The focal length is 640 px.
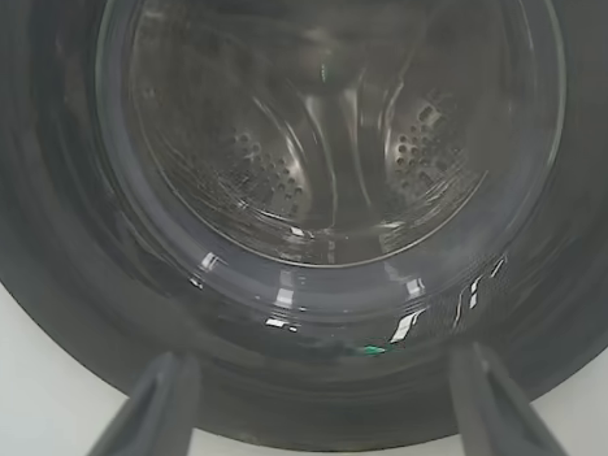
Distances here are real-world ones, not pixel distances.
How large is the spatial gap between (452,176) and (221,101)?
168mm

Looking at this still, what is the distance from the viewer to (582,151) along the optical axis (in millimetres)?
394

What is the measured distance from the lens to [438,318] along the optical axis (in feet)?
1.479

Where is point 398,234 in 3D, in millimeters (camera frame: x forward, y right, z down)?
(480, 70, 5)

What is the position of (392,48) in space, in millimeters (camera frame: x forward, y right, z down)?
(423, 58, -117)

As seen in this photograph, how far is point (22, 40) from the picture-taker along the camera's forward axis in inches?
14.87

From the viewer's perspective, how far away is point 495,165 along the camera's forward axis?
1.428 ft

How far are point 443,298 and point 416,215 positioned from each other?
0.064 metres

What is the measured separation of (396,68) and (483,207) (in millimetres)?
114

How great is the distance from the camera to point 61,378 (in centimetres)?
49.3

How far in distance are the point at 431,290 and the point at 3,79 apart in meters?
0.311

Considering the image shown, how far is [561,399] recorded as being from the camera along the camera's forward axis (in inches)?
19.91

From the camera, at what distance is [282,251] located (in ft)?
1.612

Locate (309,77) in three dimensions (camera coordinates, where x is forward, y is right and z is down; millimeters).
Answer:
(440, 4, -101)

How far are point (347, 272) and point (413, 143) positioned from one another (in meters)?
0.111

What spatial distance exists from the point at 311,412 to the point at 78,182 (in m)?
0.224

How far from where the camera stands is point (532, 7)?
372 millimetres

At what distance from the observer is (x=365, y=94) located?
1.451ft
